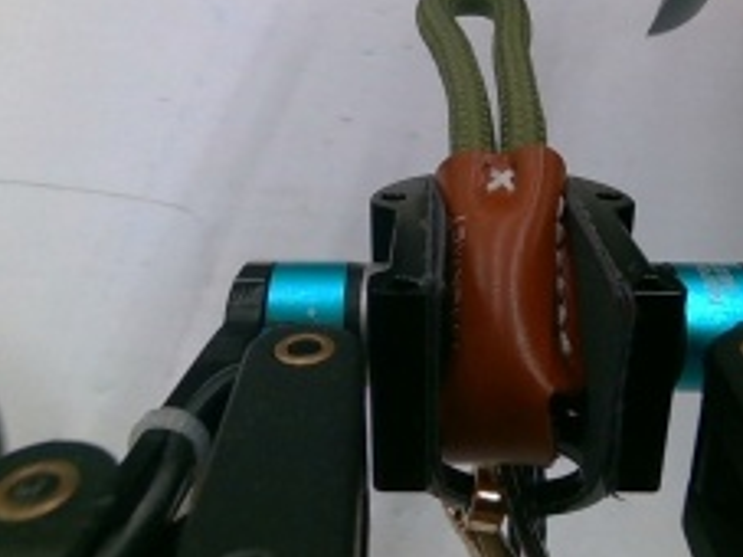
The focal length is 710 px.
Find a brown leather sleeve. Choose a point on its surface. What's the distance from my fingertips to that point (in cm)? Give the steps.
Where the fingertips would meet: pixel (491, 242), depth ≈ 11.2 cm
Brown leather sleeve: pixel (515, 365), depth ≈ 8.5 cm
Ahead = object depth − fingertip depth = 8.5 − 11.2 = -2.7 cm
Right of the fingertips ≈ 0.0 cm
Down from the fingertips ≈ 1.3 cm
Distance = √(ahead² + right² + down²) = √((-2.7)² + 0.0² + 1.3²) = 3.0 cm
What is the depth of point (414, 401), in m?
0.079
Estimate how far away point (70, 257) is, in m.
0.285
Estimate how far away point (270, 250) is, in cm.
28.5
